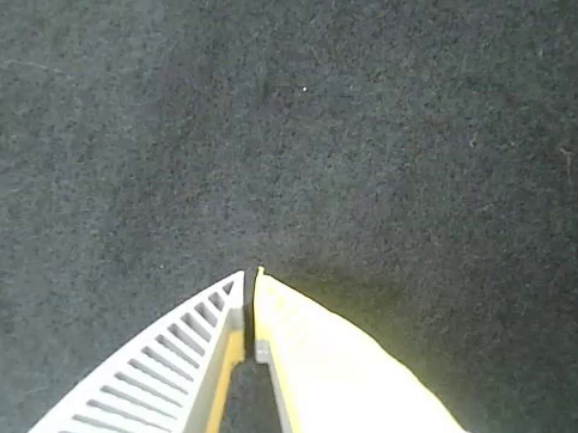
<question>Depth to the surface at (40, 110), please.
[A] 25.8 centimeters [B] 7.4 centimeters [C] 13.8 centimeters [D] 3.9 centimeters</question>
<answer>C</answer>
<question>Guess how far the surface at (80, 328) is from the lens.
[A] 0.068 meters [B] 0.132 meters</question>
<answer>B</answer>
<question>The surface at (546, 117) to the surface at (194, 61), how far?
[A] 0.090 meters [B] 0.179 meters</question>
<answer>A</answer>
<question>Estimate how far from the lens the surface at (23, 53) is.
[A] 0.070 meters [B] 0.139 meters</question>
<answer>B</answer>
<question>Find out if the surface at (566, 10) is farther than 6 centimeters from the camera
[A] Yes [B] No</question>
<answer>A</answer>
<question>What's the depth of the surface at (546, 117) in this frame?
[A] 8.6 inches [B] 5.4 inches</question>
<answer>B</answer>
